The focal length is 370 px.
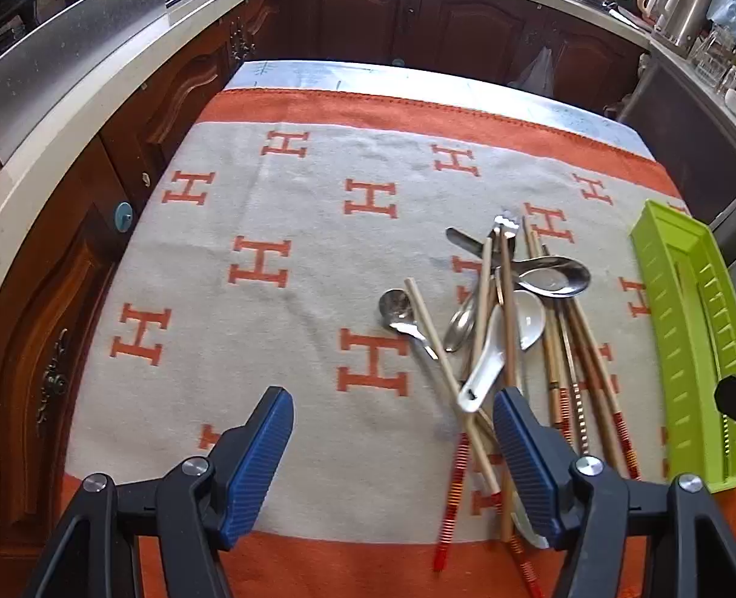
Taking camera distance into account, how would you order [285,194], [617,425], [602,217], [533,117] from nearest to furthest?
[617,425], [285,194], [602,217], [533,117]

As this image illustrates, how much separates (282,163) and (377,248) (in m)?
0.135

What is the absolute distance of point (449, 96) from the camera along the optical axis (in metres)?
0.439

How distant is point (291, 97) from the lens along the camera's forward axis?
0.398 meters

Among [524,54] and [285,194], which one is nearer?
[285,194]

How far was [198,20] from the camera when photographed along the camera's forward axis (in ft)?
1.234

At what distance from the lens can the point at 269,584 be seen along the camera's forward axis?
0.547ft

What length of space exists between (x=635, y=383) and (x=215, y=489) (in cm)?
31.3

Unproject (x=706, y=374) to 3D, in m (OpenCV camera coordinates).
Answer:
(0.336, 0.080, 0.252)

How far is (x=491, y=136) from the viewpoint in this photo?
39.3 cm

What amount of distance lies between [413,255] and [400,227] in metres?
0.030

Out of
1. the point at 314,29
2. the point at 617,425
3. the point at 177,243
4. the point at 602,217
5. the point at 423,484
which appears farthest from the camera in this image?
the point at 314,29

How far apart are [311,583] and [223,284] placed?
0.703 ft

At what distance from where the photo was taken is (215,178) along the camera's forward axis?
0.323 metres

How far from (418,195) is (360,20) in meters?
0.856

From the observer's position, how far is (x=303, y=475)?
0.205 metres

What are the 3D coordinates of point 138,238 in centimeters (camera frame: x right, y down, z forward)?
(-20.4, -5.2, 28.1)

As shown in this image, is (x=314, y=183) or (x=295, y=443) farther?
(x=314, y=183)

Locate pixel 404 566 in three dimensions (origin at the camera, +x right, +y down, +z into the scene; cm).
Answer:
(1.9, 15.9, 18.0)

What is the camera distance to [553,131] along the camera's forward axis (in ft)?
1.371

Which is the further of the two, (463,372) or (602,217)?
(602,217)

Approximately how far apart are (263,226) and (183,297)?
0.088m

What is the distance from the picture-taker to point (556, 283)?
0.276 m
